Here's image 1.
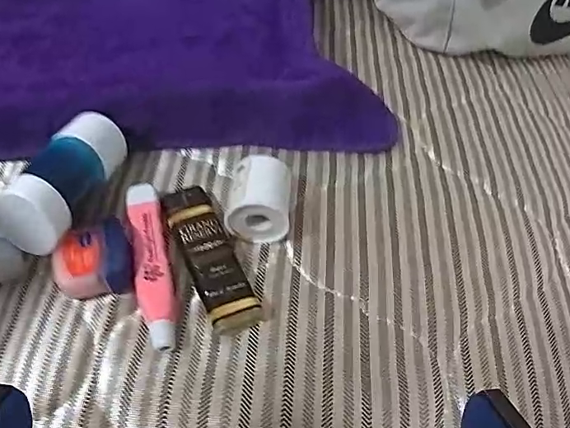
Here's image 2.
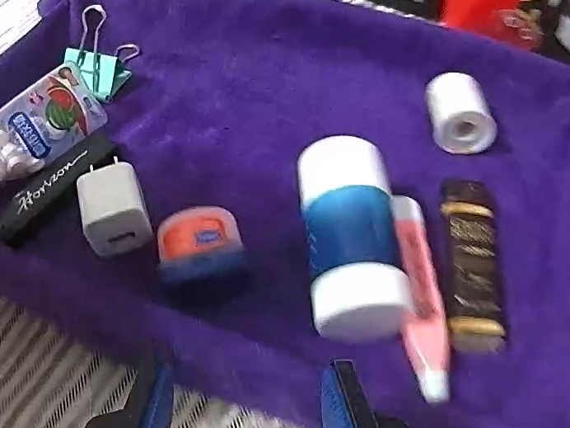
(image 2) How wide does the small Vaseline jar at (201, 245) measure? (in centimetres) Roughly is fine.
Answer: Something like 3 centimetres.
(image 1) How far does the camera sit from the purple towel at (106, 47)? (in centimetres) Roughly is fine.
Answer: Approximately 33 centimetres.
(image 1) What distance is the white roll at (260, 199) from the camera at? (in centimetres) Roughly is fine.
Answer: 22 centimetres.
